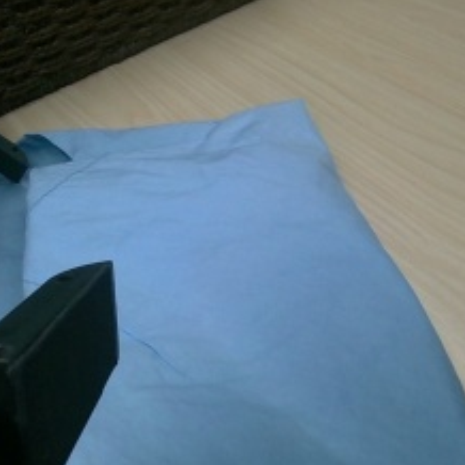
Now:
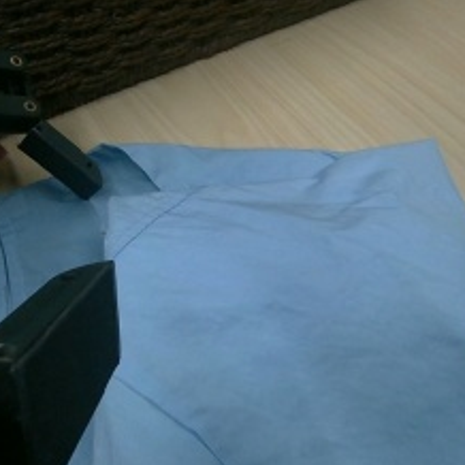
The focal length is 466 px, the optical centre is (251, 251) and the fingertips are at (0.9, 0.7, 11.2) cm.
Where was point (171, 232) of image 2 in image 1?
[81, 183]
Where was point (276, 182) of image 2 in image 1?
[172, 145]
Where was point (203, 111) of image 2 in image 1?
[115, 104]
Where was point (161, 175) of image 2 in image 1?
[77, 153]
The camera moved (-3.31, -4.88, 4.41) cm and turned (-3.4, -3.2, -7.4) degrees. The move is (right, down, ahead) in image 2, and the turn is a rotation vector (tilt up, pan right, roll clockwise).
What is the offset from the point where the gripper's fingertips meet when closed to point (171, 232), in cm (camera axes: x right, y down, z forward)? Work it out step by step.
In image 1: (81, 183)
Lens distortion: small
Corrected for the turn = (81, 183) rotated by (3.4, 3.2, 7.4) degrees = (120, 136)
Shift in y = 136 - 232 = -96 px
Pixels from centre = 136 - 251 = -115 px
Depth = (focal length * move down - pixels from centre * move ahead) / shift = (466 * (-4.88) - (-115) * 4.41) / (-96) = (-2274.08 - (-507.15)) / (-96) = -1766.93 / (-96) = 18.4 cm
Right of the camera = (x - centre x) * depth / focal length = (171 - 251) * 18.4 / 466 = -3.2 cm
Down from the camera = (y - centre y) * depth / focal length = (232 - 251) * 18.4 / 466 = -0.8 cm
From the fingertips = (right, down, depth) - fingertips = (-3.2, -0.8, 18.4) - (0.9, 0.7, 11.2) = (-4.1, -1.5, 7.2) cm
Between the fingers? no
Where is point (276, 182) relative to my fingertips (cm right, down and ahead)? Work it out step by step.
In image 1: (172, 145)
Lens distortion: small
Corrected for the turn = (172, 145) rotated by (3.4, 3.2, 7.4) degrees = (214, 109)
Shift in y = 109 - 182 = -73 px
Pixels from centre = 109 - 251 = -142 px
Depth = (focal length * move down - pixels from centre * move ahead) / shift = (466 * (-4.88) - (-142) * 4.41) / (-73) = (-2274.08 - (-626.22)) / (-73) = -1647.86 / (-73) = 22.6 cm
Right of the camera = (x - centre x) * depth / focal length = (276 - 251) * 22.6 / 466 = 1.2 cm
Down from the camera = (y - centre y) * depth / focal length = (182 - 251) * 22.6 / 466 = -3.3 cm
From the fingertips = (right, down, depth) - fingertips = (1.2, -3.3, 22.6) - (0.9, 0.7, 11.2) = (0.3, -4.0, 11.4) cm
Between the fingers? no
